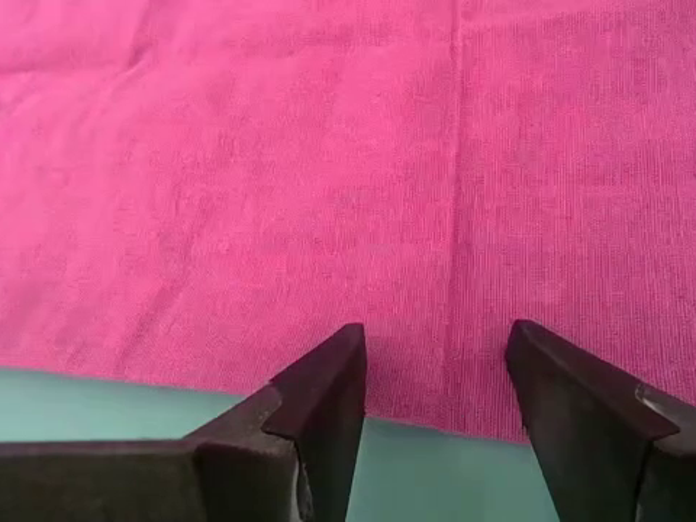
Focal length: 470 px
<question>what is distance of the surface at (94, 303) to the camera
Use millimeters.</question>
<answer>156</answer>
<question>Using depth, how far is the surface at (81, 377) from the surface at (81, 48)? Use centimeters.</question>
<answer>12.8</answer>
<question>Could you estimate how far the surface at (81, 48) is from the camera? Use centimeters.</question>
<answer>19.3</answer>
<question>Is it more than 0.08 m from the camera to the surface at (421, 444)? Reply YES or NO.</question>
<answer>YES</answer>
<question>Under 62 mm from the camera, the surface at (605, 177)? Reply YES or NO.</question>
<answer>NO</answer>
